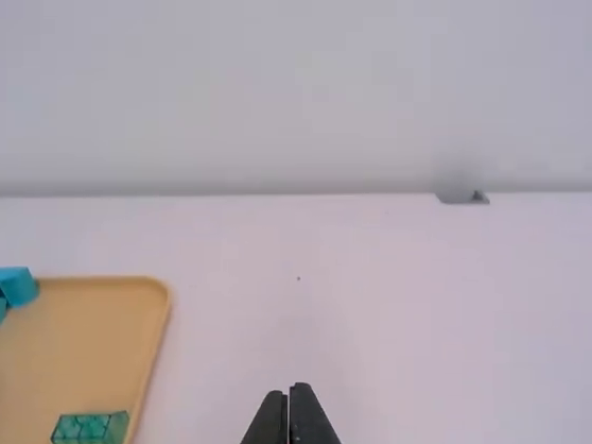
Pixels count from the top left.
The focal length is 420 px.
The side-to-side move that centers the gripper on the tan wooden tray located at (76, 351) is 17.0 cm left.
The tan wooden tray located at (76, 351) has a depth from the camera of 33.1 cm.
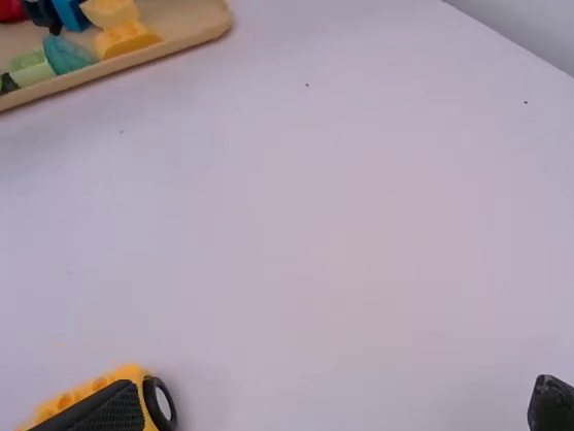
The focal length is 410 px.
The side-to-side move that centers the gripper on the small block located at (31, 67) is 26.4 cm left.
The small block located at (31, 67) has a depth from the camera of 34.9 cm.
